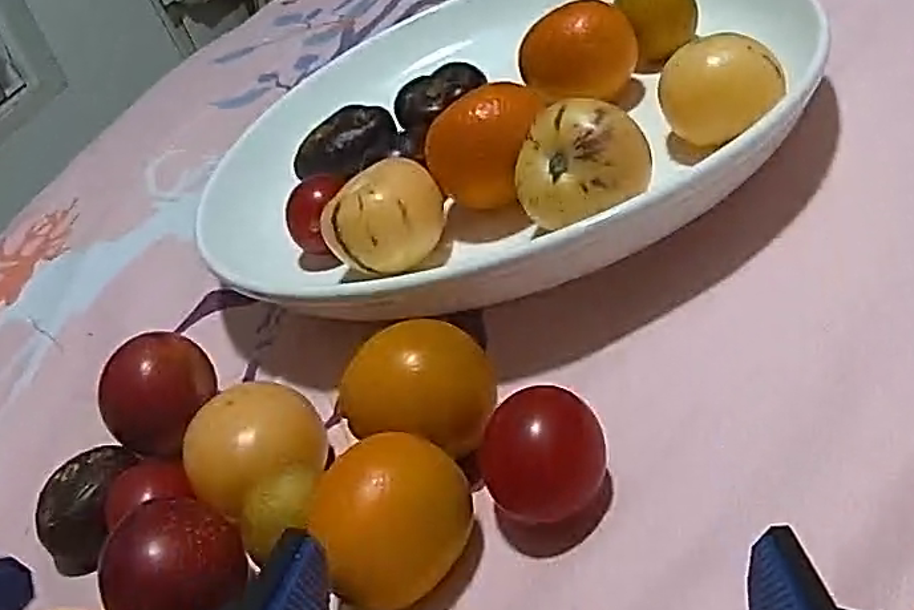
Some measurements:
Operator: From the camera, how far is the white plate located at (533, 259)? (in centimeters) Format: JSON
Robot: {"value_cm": 20.9}
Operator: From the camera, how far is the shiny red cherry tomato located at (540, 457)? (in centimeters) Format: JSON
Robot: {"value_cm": 17.3}
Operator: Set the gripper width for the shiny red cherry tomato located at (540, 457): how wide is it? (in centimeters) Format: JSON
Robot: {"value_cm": 2.8}
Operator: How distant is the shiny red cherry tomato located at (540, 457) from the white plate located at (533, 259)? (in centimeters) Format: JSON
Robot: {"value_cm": 5.8}
